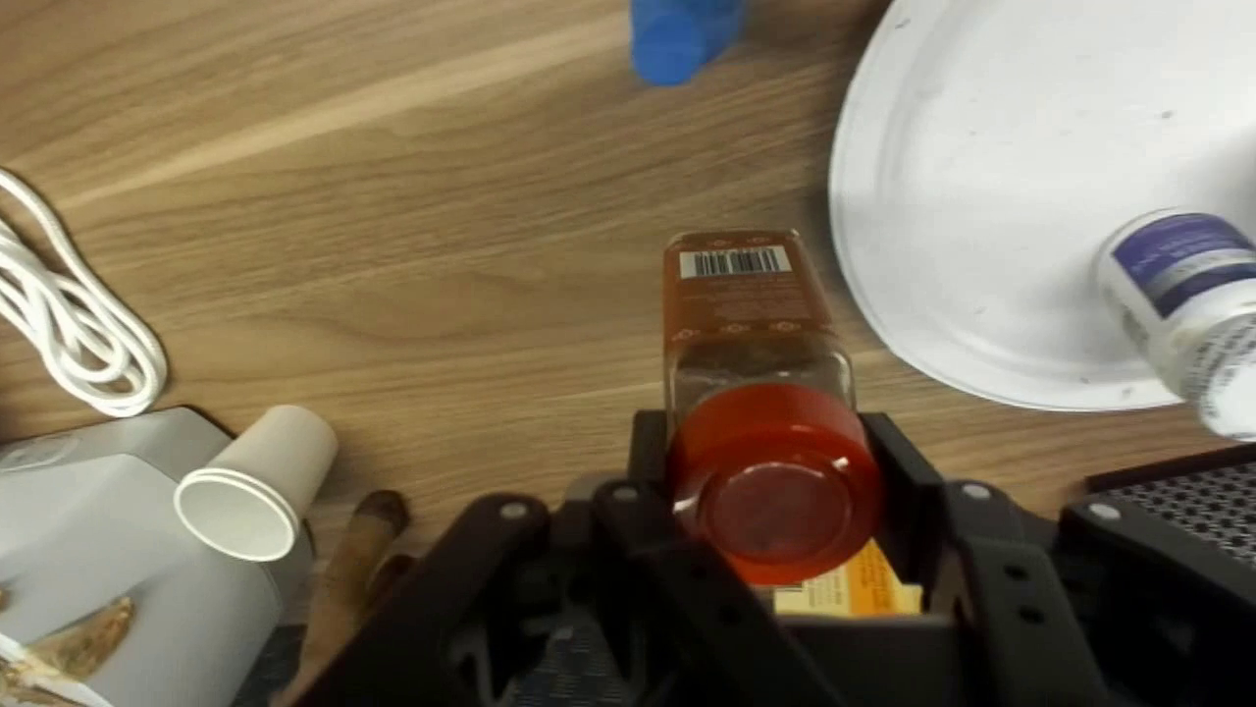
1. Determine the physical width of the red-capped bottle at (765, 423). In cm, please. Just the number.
4.0
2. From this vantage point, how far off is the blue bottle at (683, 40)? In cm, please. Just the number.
16.0
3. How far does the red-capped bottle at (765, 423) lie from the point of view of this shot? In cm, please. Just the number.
13.5
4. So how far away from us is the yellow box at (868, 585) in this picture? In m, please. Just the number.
0.334
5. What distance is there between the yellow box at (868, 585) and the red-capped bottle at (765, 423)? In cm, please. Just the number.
23.5
